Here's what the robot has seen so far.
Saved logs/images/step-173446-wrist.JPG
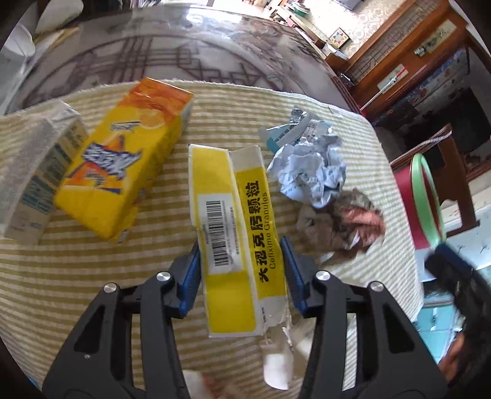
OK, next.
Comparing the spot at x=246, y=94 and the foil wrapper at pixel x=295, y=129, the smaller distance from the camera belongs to the foil wrapper at pixel x=295, y=129.
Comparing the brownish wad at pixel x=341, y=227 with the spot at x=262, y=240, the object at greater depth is the brownish wad at pixel x=341, y=227.
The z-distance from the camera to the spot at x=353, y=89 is 73.2 in.
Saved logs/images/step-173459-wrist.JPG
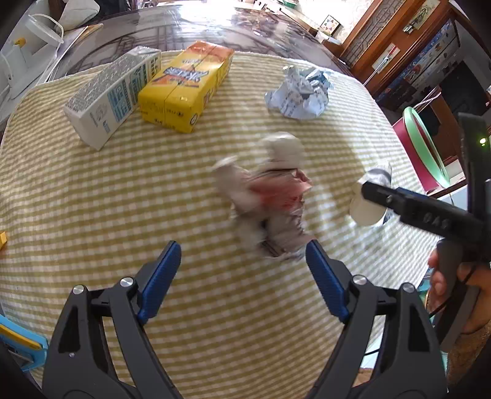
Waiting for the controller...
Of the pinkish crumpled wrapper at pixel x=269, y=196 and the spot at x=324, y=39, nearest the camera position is the pinkish crumpled wrapper at pixel x=269, y=196.
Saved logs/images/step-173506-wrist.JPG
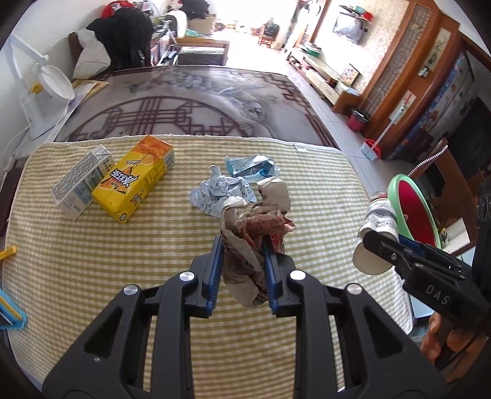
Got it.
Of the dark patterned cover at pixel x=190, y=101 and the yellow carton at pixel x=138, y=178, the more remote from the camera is the dark patterned cover.
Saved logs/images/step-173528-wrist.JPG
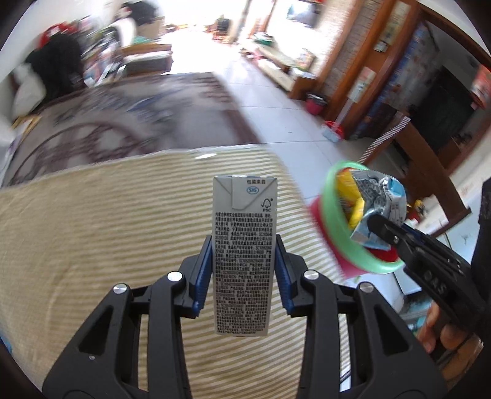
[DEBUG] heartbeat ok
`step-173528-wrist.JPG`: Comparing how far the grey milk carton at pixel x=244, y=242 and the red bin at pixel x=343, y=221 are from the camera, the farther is the red bin.
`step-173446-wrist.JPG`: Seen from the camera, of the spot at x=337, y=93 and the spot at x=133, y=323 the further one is the spot at x=337, y=93.
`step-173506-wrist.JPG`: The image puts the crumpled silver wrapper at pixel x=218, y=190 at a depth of 9.0 in.
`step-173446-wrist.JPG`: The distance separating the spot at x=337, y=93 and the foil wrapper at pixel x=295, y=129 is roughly 10.7 in.
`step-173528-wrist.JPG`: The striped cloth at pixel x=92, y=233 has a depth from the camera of 8.1 in.
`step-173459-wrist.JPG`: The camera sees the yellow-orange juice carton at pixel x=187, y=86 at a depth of 5.7 in.
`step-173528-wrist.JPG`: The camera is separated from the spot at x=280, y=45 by 101.2 in.
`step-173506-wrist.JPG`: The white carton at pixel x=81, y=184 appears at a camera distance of 7.2 in.
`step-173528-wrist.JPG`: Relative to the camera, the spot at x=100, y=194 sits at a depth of 9.5 in.
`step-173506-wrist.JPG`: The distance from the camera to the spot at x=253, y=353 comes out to 6.5 in.
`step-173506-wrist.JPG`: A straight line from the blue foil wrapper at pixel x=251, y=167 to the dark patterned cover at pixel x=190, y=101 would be 9.9 in long.
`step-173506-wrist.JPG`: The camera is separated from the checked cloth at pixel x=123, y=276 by 7.1 in.
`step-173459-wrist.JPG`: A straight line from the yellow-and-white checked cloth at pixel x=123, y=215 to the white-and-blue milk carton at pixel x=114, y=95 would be 4.1 in long.
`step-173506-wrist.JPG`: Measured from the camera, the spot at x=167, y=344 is 1.6 in away.
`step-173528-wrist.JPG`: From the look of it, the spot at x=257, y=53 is 104.1 in from the camera.
